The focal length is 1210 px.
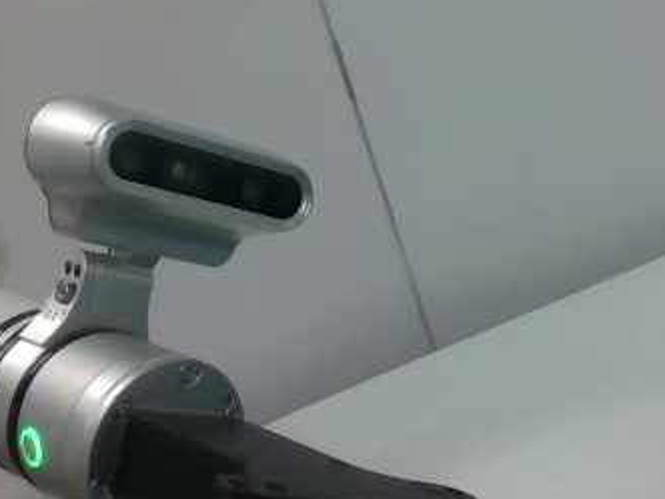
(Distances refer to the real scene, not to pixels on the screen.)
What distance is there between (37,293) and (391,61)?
29.2 centimetres

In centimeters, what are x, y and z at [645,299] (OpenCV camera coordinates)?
(21.1, 3.4, 80.8)

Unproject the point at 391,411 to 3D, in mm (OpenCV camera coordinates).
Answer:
(38, 103, 776)

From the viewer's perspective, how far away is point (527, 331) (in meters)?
0.83

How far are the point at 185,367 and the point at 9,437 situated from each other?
5.7 cm

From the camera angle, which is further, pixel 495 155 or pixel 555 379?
pixel 495 155

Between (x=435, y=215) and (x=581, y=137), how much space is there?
0.418 ft

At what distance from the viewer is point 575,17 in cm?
88.9

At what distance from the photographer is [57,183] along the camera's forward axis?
0.40 meters

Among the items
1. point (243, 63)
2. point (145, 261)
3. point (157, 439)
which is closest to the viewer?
point (157, 439)

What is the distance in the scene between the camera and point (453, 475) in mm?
650

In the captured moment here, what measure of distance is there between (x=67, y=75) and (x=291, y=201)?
0.45 metres

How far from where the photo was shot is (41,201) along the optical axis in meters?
0.83

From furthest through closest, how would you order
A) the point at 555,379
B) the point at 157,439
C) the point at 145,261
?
the point at 555,379 → the point at 145,261 → the point at 157,439

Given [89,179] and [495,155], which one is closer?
[89,179]

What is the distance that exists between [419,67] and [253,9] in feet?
0.41

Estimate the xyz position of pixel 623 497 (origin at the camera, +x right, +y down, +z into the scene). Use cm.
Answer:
(13.4, 11.4, 55.6)

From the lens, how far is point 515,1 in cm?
87.9

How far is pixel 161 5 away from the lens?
0.83m

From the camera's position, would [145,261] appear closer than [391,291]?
Yes

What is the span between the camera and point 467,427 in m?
0.70

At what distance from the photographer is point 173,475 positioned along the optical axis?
338mm

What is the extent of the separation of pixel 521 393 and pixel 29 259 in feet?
1.13
